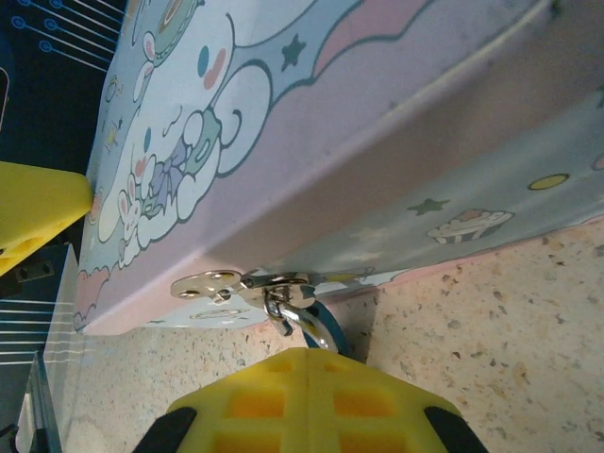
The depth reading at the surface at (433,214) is 0.07 m.
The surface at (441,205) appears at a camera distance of 0.06 m.
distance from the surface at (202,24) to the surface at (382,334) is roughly 0.10 m
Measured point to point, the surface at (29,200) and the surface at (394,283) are 0.13 m apart.
